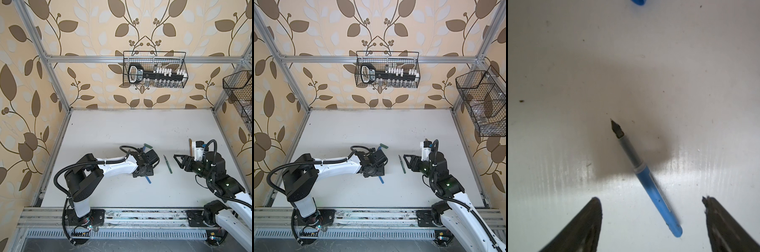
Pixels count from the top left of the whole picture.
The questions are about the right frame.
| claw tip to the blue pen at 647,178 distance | 3 cm. |
